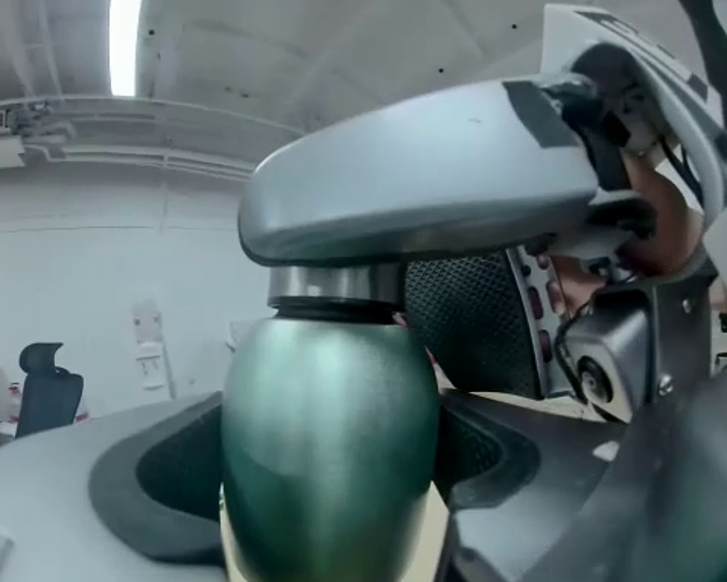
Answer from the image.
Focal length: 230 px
Operator: Using depth, how far is pixel (204, 312) from pixel (140, 158)?
Robot: 177 centimeters
Operator: Using depth, how far is pixel (126, 356) from pixel (165, 348)?
Robot: 40 centimeters
Operator: Using depth, how far is pixel (130, 278) from pixel (218, 192)?
Robot: 146 centimeters
